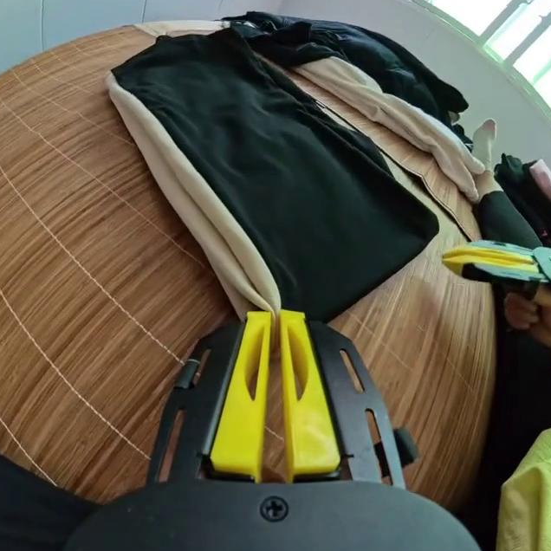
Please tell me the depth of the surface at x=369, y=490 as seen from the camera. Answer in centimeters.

Approximately 4.0cm

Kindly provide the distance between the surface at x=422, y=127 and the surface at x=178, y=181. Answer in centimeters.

Approximately 62.5cm

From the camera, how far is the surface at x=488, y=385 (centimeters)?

Approximately 28.4cm

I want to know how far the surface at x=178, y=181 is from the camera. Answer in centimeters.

Approximately 22.3cm

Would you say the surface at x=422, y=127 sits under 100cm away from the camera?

Yes

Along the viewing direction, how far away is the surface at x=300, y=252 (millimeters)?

Approximately 251mm

